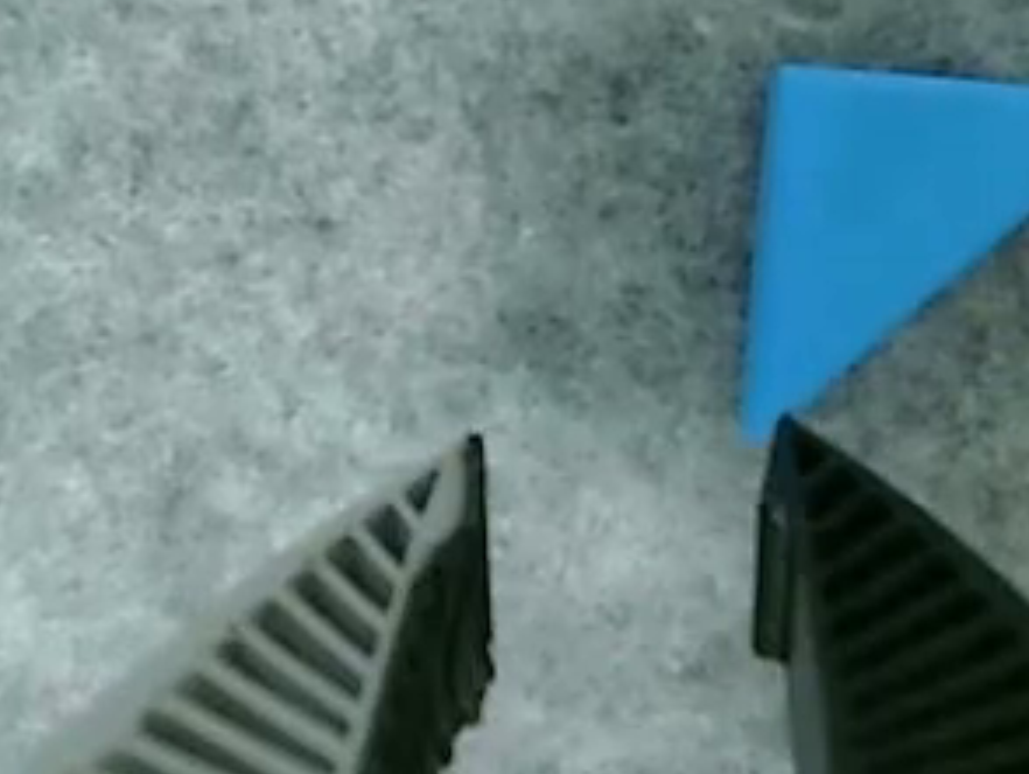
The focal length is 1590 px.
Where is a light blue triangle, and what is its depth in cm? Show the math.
Pixel: (894, 215)
Edge pixels: (781, 63), (958, 275)
Size in pixels = sqrt((958 - 781)^2 + (275 - 63)^2) = 276 px
Actual size ≈ 2.3 cm
Depth = focal length * actual size / size in pixels = 1590 * 2.3 / 276 = 13.2 cm
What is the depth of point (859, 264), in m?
0.131
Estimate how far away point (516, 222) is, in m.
0.135
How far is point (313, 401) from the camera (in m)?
0.136
